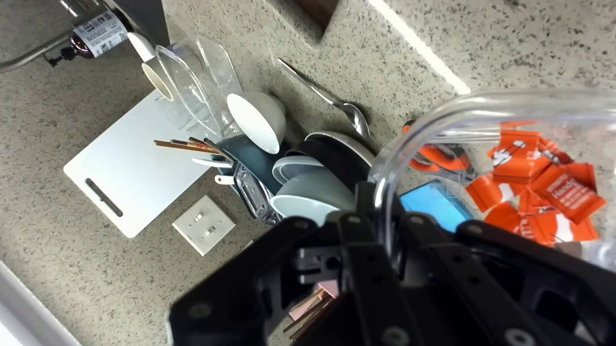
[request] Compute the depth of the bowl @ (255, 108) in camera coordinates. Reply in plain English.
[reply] 55.2 centimeters, roughly.
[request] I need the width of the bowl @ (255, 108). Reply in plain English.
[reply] 9.8 centimeters or so.
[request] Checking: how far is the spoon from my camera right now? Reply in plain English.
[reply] The camera is 46.1 centimeters from the spoon.
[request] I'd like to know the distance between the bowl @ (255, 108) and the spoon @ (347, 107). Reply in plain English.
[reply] It comes to 16.3 centimeters.
